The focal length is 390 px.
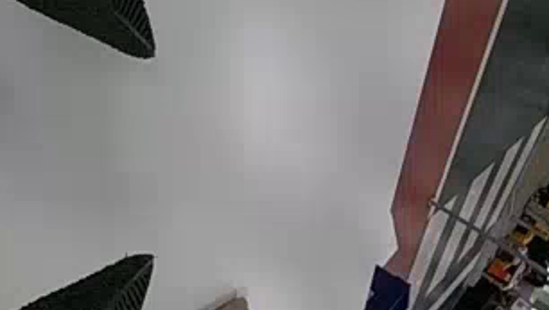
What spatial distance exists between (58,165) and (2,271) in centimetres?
7.8

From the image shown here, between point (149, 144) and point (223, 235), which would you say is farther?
point (223, 235)

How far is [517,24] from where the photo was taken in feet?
9.806

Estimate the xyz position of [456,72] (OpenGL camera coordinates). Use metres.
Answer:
(1.311, 0.595, -2.687)

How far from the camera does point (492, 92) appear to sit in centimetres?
334.9

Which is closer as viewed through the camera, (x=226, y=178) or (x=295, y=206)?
(x=226, y=178)

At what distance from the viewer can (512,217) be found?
23.739 ft

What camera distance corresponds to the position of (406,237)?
11.987ft

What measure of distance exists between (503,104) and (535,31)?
29.03 inches

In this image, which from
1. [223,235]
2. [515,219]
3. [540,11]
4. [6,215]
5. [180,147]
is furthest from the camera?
[515,219]

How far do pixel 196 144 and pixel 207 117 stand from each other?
2.4cm

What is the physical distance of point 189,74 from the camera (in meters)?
0.279

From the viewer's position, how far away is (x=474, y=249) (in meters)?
6.275

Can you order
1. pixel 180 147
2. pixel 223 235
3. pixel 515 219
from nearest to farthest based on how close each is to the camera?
pixel 180 147 → pixel 223 235 → pixel 515 219

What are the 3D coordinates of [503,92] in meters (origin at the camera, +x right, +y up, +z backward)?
(2.201, 0.606, -3.545)

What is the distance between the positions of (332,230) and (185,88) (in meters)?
0.343

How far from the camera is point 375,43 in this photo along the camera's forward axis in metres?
0.402

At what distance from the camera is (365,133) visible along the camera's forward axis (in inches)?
18.75

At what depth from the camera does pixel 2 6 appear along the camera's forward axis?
19.7 centimetres

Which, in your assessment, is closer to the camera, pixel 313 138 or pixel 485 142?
pixel 313 138

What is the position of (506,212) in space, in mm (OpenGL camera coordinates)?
(4188, -1038, -6630)

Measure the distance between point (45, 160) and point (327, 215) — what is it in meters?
0.354

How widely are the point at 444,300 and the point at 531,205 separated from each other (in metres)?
2.760
